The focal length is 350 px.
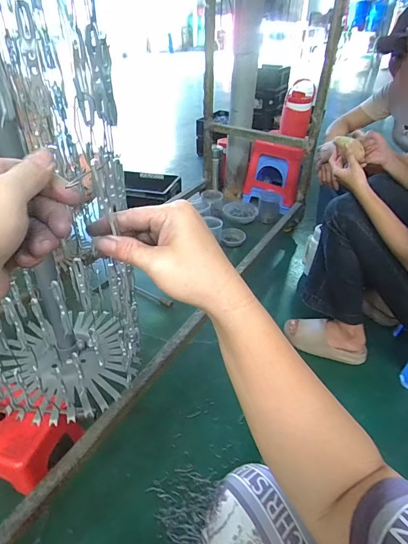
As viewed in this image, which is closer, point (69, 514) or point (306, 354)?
point (69, 514)

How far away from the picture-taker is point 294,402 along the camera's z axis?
0.28m

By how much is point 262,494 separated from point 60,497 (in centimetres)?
54.4

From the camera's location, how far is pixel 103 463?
30.13 inches

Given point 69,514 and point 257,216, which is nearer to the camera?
point 69,514

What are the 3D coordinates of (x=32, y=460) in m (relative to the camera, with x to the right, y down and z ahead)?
(-0.331, 0.364, 0.671)

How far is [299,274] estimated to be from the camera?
138.9 cm

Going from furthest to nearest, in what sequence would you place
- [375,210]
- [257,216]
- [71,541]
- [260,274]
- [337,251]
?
1. [257,216]
2. [260,274]
3. [337,251]
4. [375,210]
5. [71,541]

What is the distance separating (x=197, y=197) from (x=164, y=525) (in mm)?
1278

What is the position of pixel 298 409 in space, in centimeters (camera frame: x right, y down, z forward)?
(7.5, 10.9, 27.6)

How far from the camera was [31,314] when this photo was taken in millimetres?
550

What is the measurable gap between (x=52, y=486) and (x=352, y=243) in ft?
2.73

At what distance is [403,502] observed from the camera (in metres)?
0.25

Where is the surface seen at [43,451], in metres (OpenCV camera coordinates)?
(-0.320, 0.359, 0.694)

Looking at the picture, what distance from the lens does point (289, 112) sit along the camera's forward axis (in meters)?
1.67

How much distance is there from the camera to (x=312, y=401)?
0.28 metres

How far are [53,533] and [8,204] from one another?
75.4cm

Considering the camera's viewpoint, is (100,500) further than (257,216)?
No

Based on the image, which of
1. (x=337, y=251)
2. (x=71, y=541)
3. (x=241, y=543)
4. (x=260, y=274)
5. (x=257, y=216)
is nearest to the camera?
(x=241, y=543)

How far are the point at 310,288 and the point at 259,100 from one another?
1.60m

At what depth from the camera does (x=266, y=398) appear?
0.904 ft

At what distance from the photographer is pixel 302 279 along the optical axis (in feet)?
4.45

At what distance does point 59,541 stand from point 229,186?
162.4 centimetres
